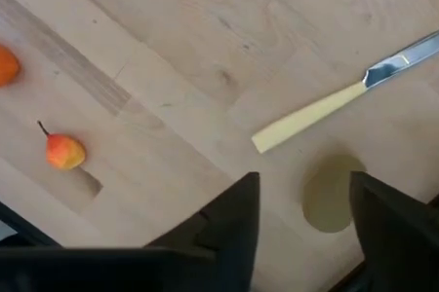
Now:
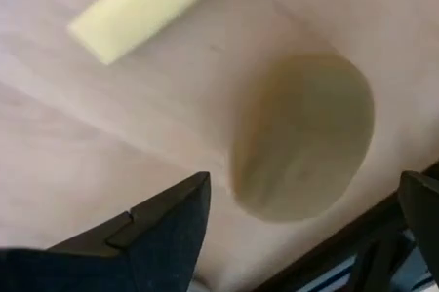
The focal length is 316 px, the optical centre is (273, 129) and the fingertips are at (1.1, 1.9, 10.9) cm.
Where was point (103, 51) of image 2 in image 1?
[260, 147]
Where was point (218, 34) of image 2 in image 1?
[303, 145]
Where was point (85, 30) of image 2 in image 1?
[257, 139]
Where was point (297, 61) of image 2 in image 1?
[334, 158]
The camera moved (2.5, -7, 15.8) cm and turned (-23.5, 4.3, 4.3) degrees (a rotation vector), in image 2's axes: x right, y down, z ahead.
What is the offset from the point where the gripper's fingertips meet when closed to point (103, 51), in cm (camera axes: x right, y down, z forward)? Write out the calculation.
Same point in image 1: (260, 147)
Lens distortion: small
With the camera's turn undone = (260, 147) rotated by (23.5, -4.3, -4.3) degrees = (231, 14)
Shift in x = 231 - 103 = 128 px
Pixels from centre = 231 - 273 = -42 px
Depth = (focal length · move right - pixels from centre · move ahead) / shift = (316 · 2.5 - (-42) · 15.8) / 128 = (790 - (-663.6)) / 128 = 1453.6 / 128 = 11.4 cm
Right of the camera = (x - centre x) · depth / focal length = (103 - 273) · 11.4 / 316 = -6.1 cm
Down from the camera = (y - centre y) · depth / focal length = (51 - 129) · 11.4 / 316 = -2.8 cm
Offset = (right, down, depth) - fingertips = (-6.1, -2.8, 11.4) - (1.1, 1.9, 10.9) = (-7.2, -4.7, 0.5) cm
Would closing now pinch that exact spot? no
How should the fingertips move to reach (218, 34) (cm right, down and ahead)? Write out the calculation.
Same point in image 1: (303, 145)
Lens distortion: small
With the camera's turn undone = (303, 145) rotated by (23.5, -4.3, -4.3) degrees = (276, 9)
Shift in x = 276 - 218 = 58 px
Pixels from centre = 276 - 273 = 3 px
Depth = (focal length · move right - pixels from centre · move ahead) / shift = (316 · 2.5 - 3 · 15.8) / 58 = (790 - 47.4) / 58 = 742.6 / 58 = 12.8 cm
Right of the camera = (x - centre x) · depth / focal length = (218 - 273) · 12.8 / 316 = -2.2 cm
Down from the camera = (y - centre y) · depth / focal length = (34 - 129) · 12.8 / 316 = -3.8 cm
Offset = (right, down, depth) - fingertips = (-2.2, -3.8, 12.8) - (1.1, 1.9, 10.9) = (-3.3, -5.7, 1.9) cm
Would closing now pinch that exact spot? no
